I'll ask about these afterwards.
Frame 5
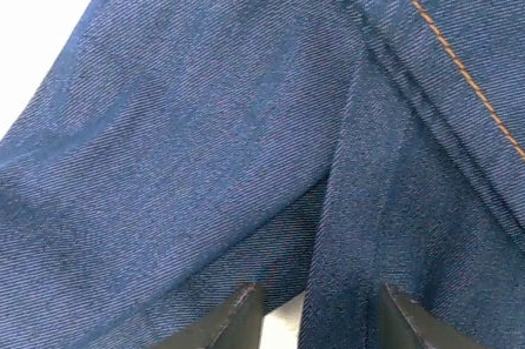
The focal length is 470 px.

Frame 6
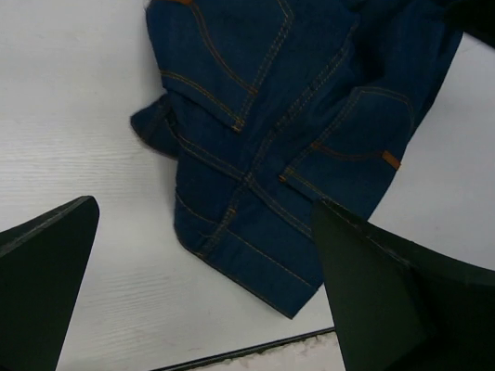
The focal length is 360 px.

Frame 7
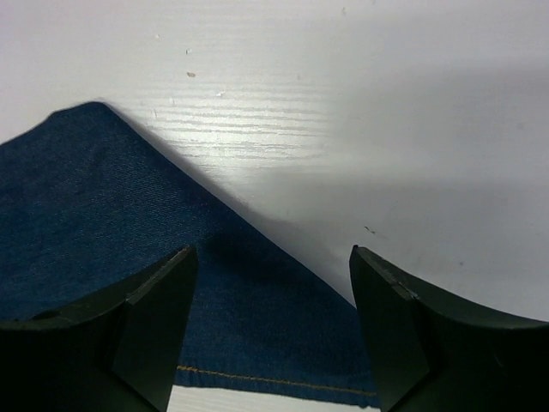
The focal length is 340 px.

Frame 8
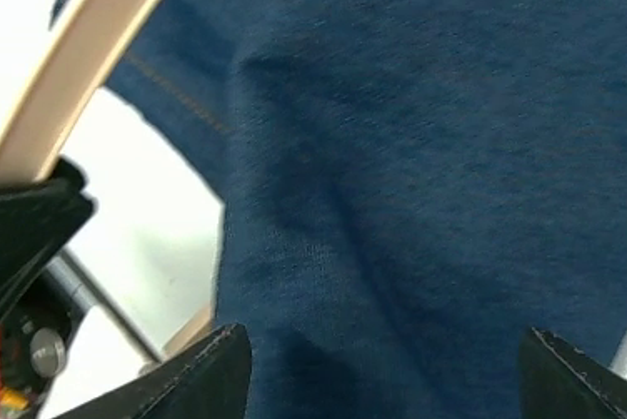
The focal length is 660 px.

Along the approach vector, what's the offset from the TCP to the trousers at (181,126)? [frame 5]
roughly 33 mm
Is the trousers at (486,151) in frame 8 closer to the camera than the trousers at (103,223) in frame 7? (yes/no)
no
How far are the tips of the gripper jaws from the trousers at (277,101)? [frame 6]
roughly 247 mm
